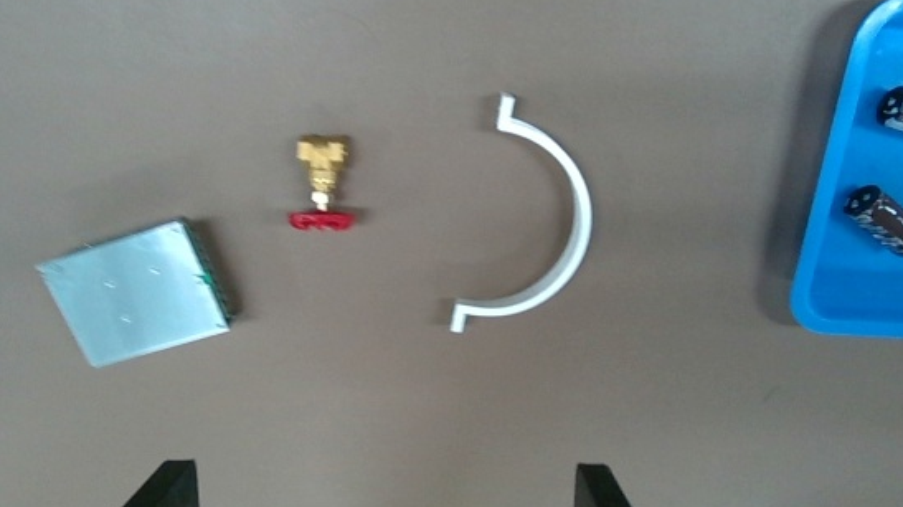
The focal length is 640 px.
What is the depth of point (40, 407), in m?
0.604
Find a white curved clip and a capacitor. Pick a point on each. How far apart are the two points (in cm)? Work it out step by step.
White curved clip: at (547, 286), depth ~ 52.8 cm
Capacitor: at (870, 207), depth ~ 49.2 cm
Offset across the image ~ 25.3 cm
Depth offset = 52.8 - 49.2 = 3.6 cm
Distance = sqrt(offset across the image**2 + depth offset**2) = sqrt(25.3**2 + 3.6**2) = 25.6 cm
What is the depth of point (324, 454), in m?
0.614
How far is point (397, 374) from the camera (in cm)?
58.3
